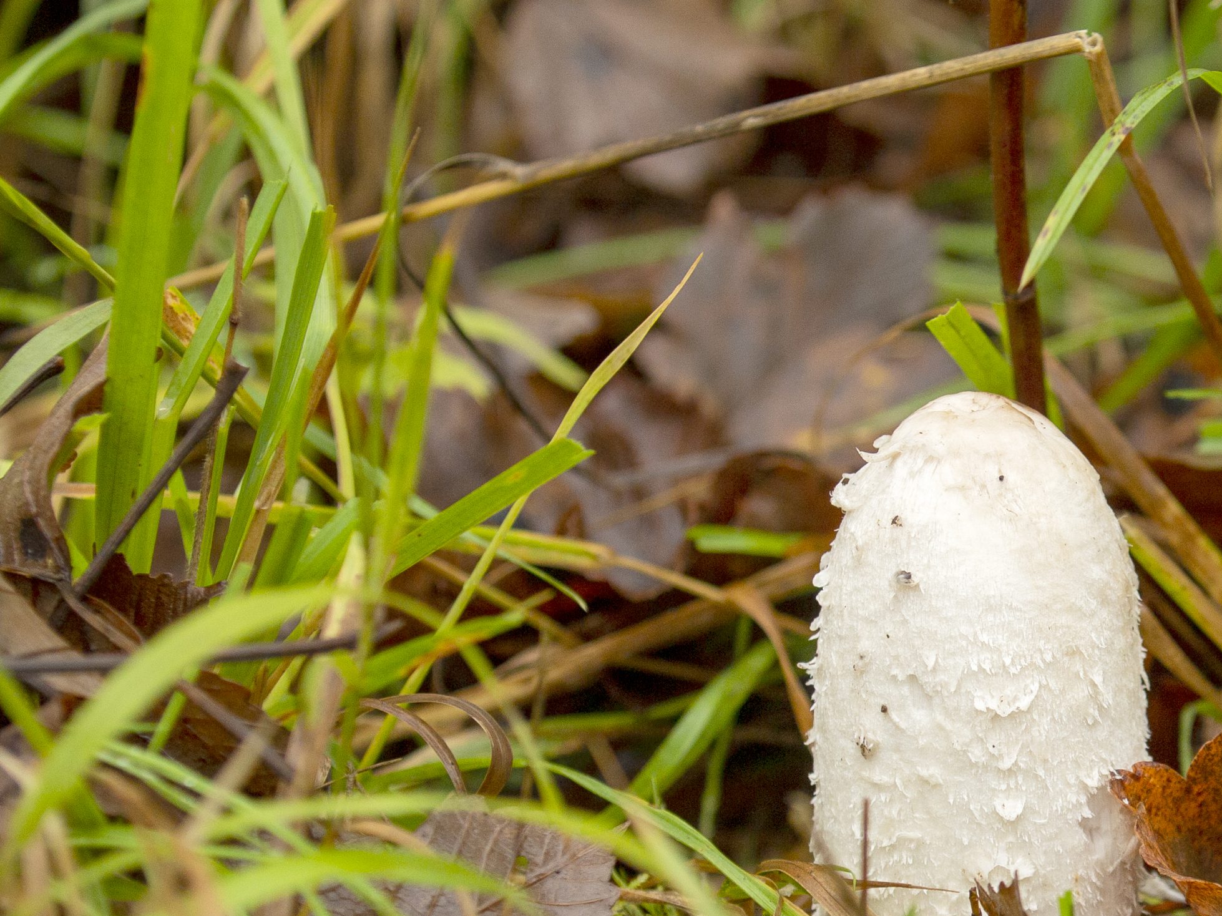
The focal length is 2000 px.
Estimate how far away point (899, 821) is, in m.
0.30
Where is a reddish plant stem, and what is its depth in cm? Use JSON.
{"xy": [1168, 227], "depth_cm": 33.7}
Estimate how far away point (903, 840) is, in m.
0.31
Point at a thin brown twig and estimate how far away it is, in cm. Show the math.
Location: (695, 133)
Opposite edges: (178, 280), (1091, 37)
Size in the image = sqrt((1091 - 178)**2 + (280 - 37)**2) = 945 px
True size ~ 15.8 cm
Distance from the camera = focal length * true size / size in the image = 2000 * 15.8 / 945 = 33.4 cm
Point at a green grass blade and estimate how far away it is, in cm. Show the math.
Location: (283, 385)
Opposite edges: (223, 580), (328, 209)
Size in the image = sqrt((328 - 223)**2 + (580 - 209)**2) = 386 px
True size ~ 5.8 cm
Distance from the camera = focal length * true size / size in the image = 2000 * 5.8 / 386 = 30.1 cm
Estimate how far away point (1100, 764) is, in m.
0.30
